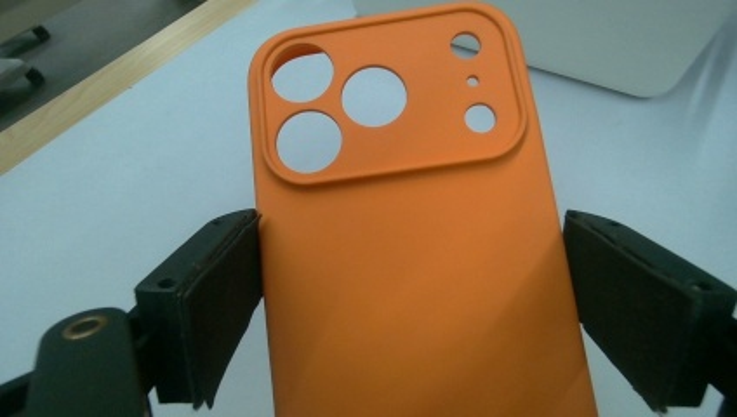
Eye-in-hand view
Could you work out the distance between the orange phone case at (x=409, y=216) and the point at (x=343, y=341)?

3.2 cm

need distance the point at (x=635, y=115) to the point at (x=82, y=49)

200.4 cm

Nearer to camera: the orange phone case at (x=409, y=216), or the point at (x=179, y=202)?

The orange phone case at (x=409, y=216)

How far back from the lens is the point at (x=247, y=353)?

19.3 cm

